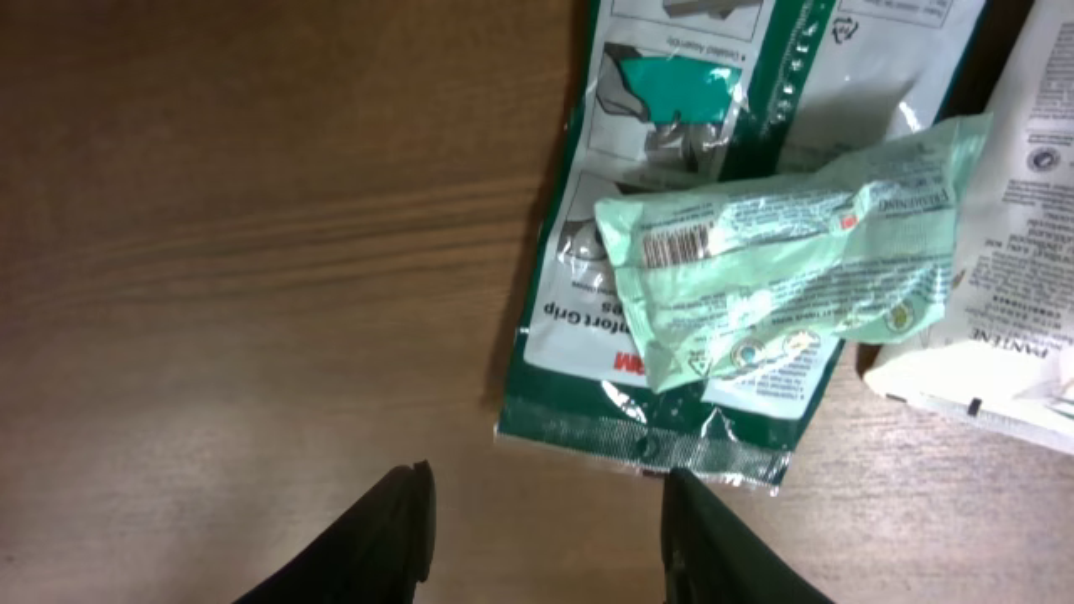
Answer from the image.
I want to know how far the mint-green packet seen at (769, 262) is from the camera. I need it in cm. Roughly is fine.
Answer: Approximately 19 centimetres.
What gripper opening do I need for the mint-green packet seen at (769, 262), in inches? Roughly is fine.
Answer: Approximately 2 inches.
